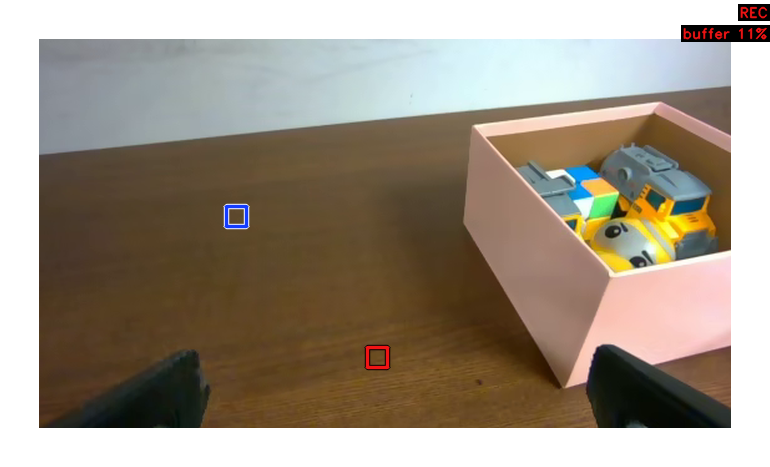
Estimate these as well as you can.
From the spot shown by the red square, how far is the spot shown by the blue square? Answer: 23.2 centimetres
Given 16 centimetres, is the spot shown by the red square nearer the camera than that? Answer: Nope
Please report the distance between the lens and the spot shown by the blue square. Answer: 42.8 centimetres
